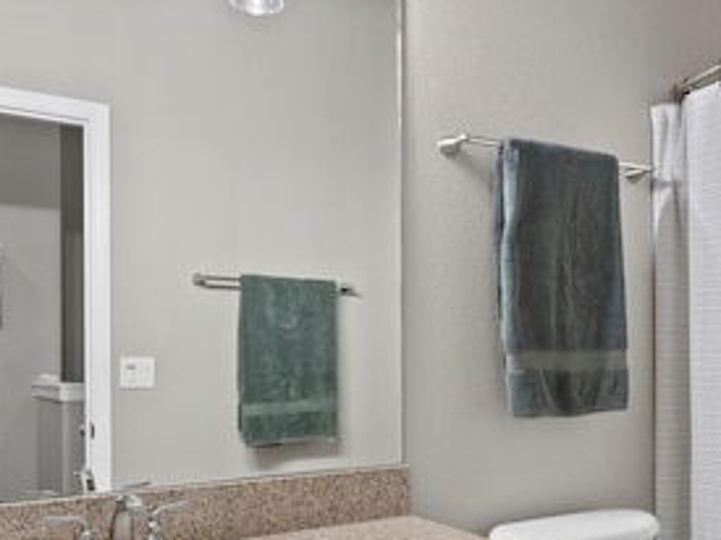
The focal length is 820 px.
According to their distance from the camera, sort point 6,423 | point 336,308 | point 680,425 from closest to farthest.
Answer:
point 6,423
point 336,308
point 680,425

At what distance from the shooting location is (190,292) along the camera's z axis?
1.65 meters

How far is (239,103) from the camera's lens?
1.73 metres

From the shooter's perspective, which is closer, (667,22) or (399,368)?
(399,368)

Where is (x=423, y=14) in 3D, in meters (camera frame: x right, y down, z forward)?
(0.16, -0.57, 1.92)

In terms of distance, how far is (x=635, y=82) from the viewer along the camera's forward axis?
2.20 m

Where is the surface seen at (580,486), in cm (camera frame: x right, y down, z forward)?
(57, 56, 201)

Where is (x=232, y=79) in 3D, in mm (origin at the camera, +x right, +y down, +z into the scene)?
(-231, -362, 1729)

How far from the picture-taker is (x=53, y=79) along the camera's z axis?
1.58m

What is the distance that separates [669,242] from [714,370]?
385mm

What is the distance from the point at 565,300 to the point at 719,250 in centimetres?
46

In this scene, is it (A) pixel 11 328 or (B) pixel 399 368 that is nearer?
(A) pixel 11 328

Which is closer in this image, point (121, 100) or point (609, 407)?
point (121, 100)

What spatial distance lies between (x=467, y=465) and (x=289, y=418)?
0.45m

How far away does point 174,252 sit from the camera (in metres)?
1.64

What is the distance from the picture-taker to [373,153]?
6.05ft

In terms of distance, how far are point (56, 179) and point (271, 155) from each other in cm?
39

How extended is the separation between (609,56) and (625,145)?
0.24 meters

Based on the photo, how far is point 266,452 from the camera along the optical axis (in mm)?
1668

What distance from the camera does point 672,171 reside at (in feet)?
7.05

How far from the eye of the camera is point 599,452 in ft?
6.72

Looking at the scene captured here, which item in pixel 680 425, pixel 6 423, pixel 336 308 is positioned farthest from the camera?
pixel 680 425

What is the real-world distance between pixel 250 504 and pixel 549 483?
2.53ft
